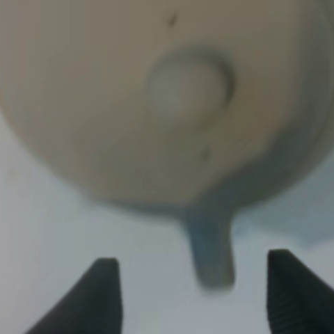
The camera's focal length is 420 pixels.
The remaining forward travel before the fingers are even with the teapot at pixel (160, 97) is 0.048 meters.
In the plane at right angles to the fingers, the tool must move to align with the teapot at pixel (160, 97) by 0.006 meters to the left and 0.039 meters up.
